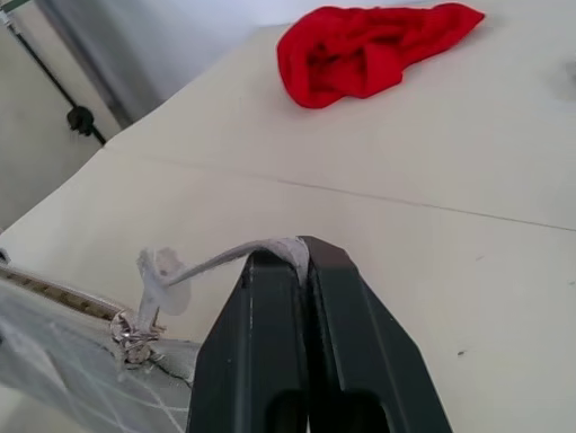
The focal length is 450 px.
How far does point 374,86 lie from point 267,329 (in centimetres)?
49.2

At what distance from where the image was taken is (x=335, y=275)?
0.07m

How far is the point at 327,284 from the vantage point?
72mm

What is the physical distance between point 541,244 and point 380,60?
12.05 inches

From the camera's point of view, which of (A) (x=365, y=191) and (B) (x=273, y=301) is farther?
(A) (x=365, y=191)

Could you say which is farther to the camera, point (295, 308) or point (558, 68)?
point (558, 68)

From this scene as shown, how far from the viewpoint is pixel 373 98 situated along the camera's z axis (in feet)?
1.71

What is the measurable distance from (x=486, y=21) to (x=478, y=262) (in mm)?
389

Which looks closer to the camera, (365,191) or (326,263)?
(326,263)

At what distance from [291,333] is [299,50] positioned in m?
0.52

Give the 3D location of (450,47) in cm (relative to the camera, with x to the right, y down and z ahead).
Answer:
(19.2, -20.0, 53.5)

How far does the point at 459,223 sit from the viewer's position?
325 millimetres

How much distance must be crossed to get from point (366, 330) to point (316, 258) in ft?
0.06

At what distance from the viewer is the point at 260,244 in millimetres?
85

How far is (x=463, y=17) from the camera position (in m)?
0.53

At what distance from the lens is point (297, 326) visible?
0.212ft

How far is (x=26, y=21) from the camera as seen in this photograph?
95.4 cm

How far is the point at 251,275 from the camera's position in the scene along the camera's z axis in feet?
0.24

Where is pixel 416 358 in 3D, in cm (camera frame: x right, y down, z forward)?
(1.9, 2.1, 6.5)

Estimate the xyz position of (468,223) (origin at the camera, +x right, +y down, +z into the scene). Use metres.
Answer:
(0.128, 0.005, 0.321)

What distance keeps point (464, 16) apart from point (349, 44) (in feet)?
0.45
